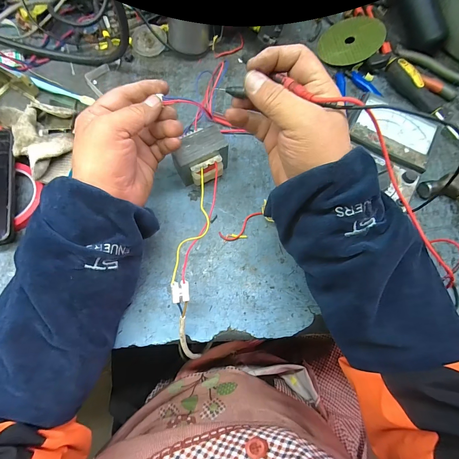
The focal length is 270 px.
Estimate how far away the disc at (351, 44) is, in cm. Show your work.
Edges: (317, 54), (385, 26)
True span ≈ 12.3 cm
Apparent span = √((385 - 317)² + (54 - 26)²) = 74 px
Distance = focal length · true span / apparent span = 270 · 12.3 / 74 = 44.9 cm
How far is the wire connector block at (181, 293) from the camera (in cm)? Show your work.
Edges: (181, 280), (181, 302)
True span ≈ 2.3 cm
Apparent span = 302 - 280 = 22 px
Distance = focal length · true span / apparent span = 270 · 2.3 / 22 = 28.2 cm
